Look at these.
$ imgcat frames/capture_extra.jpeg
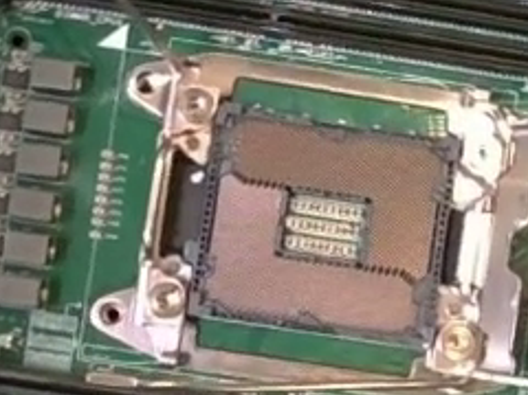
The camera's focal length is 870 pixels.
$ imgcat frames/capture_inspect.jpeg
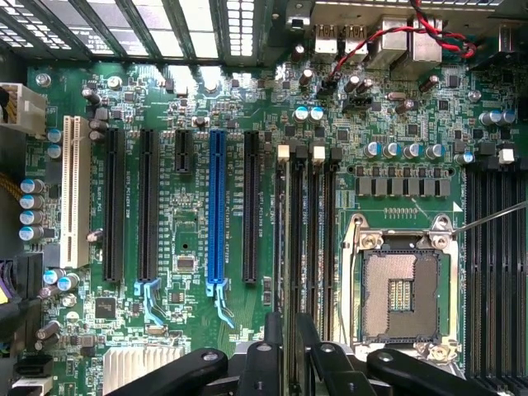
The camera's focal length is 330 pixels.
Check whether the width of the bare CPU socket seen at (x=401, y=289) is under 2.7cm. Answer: No
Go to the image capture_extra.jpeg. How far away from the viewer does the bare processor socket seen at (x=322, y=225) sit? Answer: 21cm
